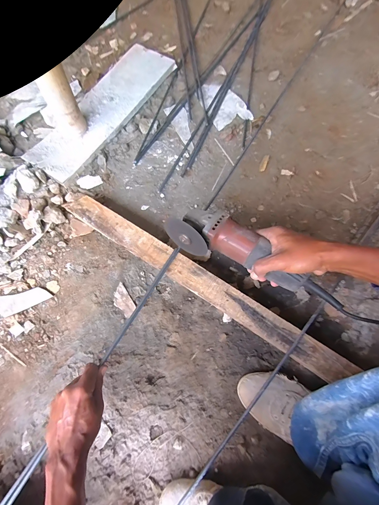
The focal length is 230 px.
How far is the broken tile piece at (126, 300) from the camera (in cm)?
54.8
